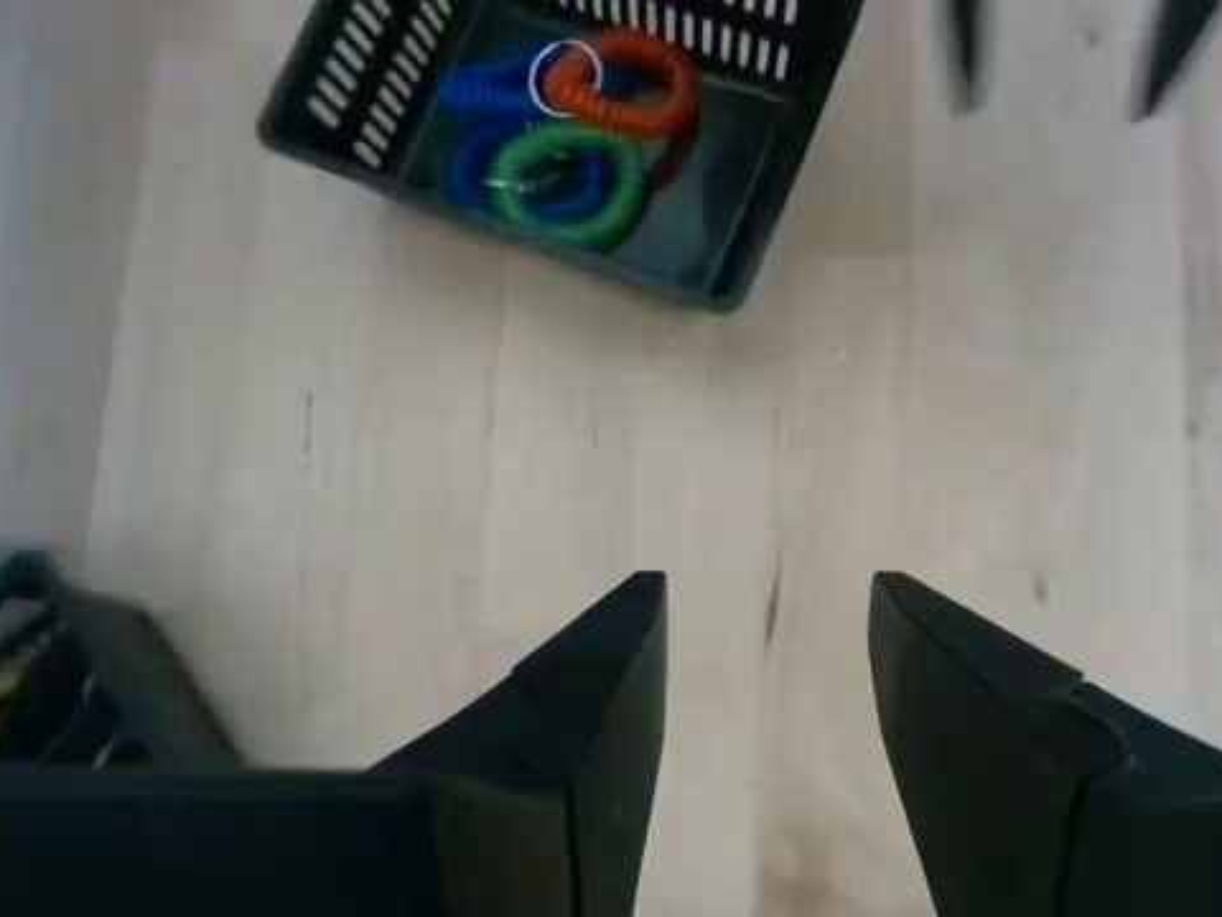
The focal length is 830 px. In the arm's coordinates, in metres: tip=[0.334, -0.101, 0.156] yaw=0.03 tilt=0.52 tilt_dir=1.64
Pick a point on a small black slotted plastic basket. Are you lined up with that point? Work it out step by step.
Small black slotted plastic basket: at (357, 123)
Where the gripper would land: (735, 612)
Error right in the image ~ -0.124 m
Error up in the image ~ 0.160 m
Image right, in the arm's axes = (cos(yaw), sin(yaw)) = (cos(0.03), sin(0.03)) = (1.000, 0.030)
Image up, in the arm's axes = (-sin(yaw), cos(yaw)) = (-0.030, 1.000)
Move = error right * image right + error up * image up = -0.124 * (1.000, 0.030) + 0.160 * (-0.030, 1.000) = (-0.129, 0.156) m
New position = tip + move = (0.334, -0.101) + (-0.129, 0.156) = (0.205, 0.055) m
Distance to move = sqrt((-0.129)**2 + 0.156**2) = 0.202 m
Lined up (within 0.02 m)? 0.202 >= 0.02, so no
